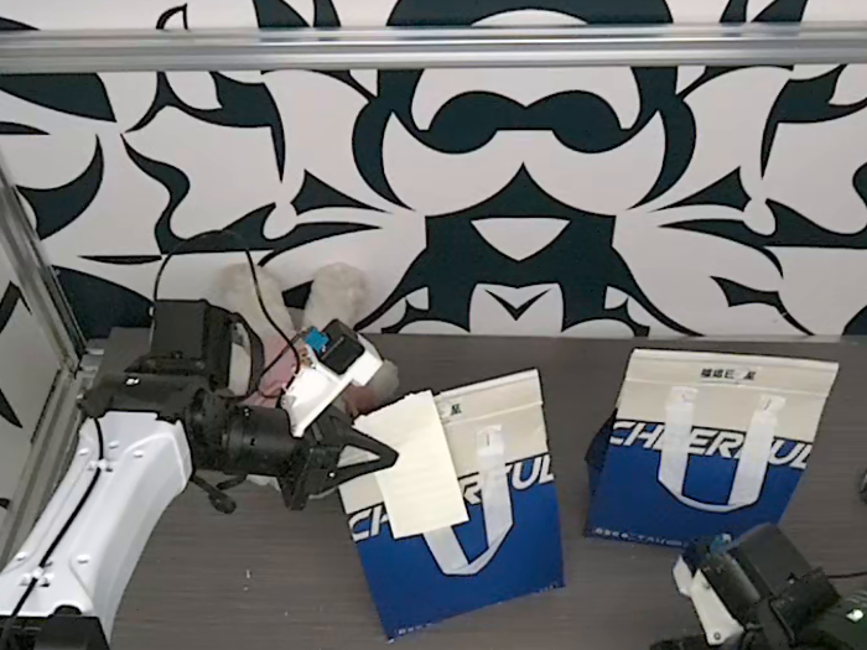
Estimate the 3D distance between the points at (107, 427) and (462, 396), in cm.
31.1
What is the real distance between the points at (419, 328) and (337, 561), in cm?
47.5
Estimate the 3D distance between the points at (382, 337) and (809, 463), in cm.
58.9
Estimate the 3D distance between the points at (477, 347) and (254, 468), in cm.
54.5
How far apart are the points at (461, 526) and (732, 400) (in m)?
0.28
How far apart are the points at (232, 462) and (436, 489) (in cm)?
18.6
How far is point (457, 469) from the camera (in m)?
0.84
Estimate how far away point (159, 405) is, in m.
0.63
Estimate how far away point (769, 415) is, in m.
0.89
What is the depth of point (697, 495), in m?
0.93
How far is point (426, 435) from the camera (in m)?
0.82
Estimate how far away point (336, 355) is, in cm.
72.5
